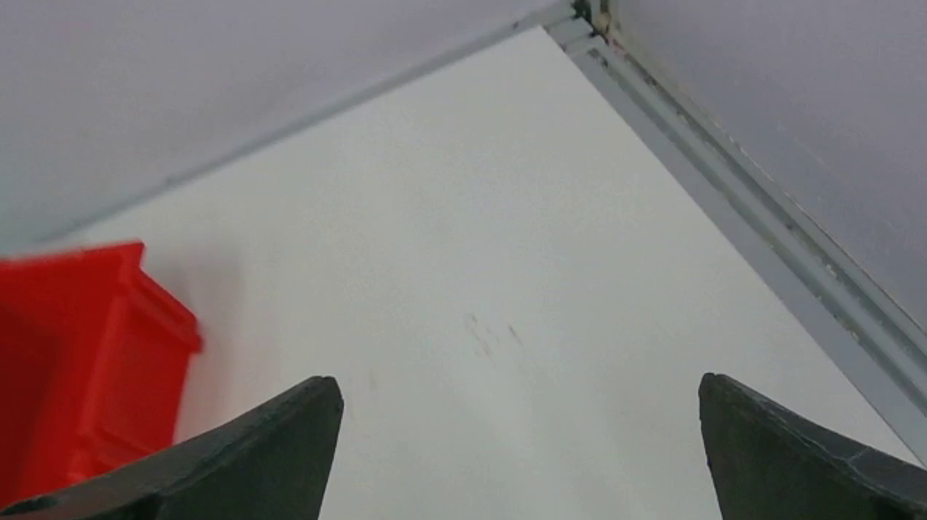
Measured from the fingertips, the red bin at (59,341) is 409 millimetres away.
